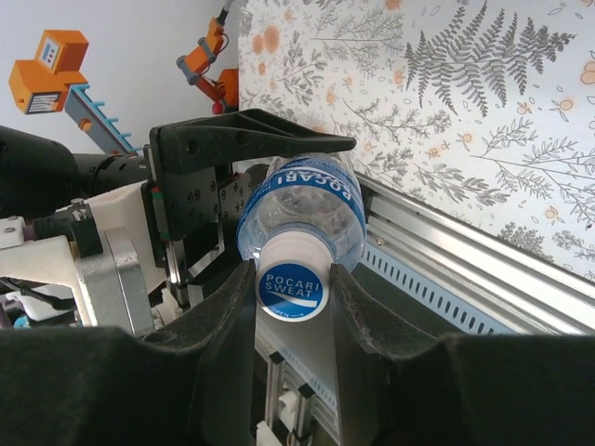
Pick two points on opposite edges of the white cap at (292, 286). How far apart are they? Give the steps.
Physical span: about 3.4 cm
Edges: (289, 320), (298, 230)
Span in pixels = sqrt((298 - 289)^2 + (320 - 230)^2) = 90 px
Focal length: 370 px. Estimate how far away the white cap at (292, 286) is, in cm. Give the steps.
Distance from the camera = focal length * physical span / span in pixels = 370 * 3.4 / 90 = 14.0 cm
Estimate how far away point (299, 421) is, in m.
0.821
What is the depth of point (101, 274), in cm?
14.4
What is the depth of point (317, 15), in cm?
49.0
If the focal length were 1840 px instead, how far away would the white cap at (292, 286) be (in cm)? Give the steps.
Distance from the camera = focal length * physical span / span in pixels = 1840 * 3.4 / 90 = 69.5 cm
